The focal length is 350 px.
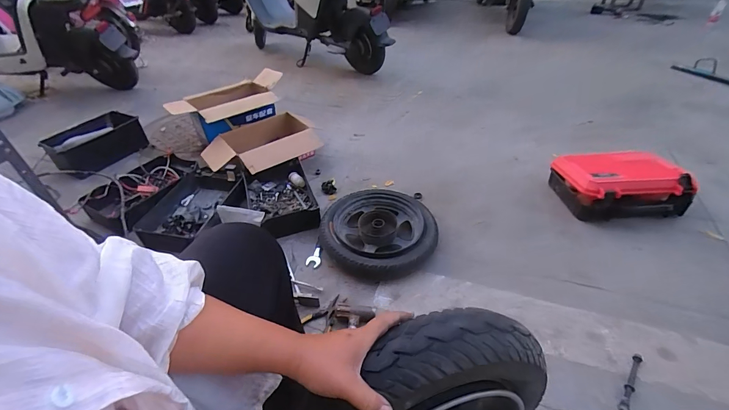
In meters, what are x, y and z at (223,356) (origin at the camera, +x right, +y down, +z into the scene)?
(-0.141, 0.152, 0.350)

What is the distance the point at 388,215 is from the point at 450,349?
71.4cm

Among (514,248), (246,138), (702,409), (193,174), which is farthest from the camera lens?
(246,138)

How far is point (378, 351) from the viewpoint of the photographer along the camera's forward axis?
40.1 centimetres

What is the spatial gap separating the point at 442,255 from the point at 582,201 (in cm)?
52.4

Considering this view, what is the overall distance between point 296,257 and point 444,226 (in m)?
0.477

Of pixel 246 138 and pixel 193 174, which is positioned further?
pixel 246 138

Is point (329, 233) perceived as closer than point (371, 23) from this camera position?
Yes

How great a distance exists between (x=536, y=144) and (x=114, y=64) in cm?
240.5

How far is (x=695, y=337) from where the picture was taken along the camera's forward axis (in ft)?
2.680

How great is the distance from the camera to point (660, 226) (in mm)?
1097

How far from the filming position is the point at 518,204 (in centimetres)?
121.6

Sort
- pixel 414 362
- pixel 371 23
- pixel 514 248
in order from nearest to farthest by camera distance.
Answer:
pixel 414 362 < pixel 514 248 < pixel 371 23

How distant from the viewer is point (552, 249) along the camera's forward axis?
1.034m

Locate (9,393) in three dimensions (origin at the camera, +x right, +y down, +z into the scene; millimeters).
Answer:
(-176, 93, 174)

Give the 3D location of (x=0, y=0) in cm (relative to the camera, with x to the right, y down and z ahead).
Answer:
(-200.1, -112.5, 192.6)

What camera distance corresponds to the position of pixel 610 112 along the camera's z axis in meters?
1.751

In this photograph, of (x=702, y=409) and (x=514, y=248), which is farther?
(x=514, y=248)

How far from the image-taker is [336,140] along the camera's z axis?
1.653 metres

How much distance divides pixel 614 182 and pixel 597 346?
0.544m

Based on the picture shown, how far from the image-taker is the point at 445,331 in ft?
1.345

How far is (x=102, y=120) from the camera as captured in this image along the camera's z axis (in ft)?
5.350

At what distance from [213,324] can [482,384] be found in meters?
0.333
